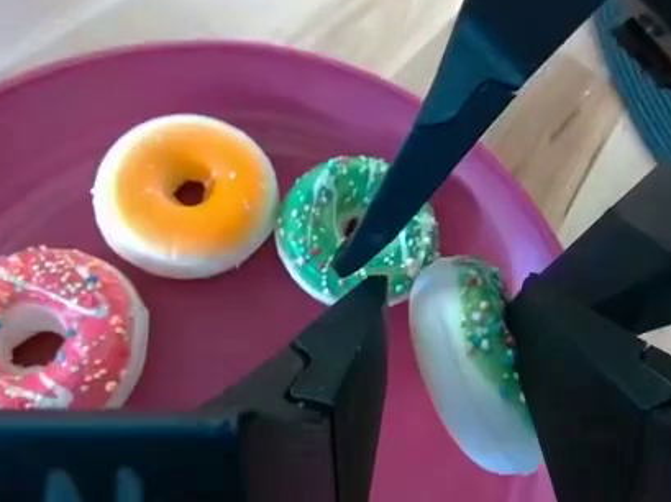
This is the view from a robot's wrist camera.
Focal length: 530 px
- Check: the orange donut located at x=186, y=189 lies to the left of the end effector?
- Yes
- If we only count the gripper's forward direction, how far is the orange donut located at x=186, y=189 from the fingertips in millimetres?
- 56 millimeters
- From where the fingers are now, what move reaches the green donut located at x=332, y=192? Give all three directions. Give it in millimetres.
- Left: 34 millimeters, up: 6 millimeters and forward: 57 millimeters
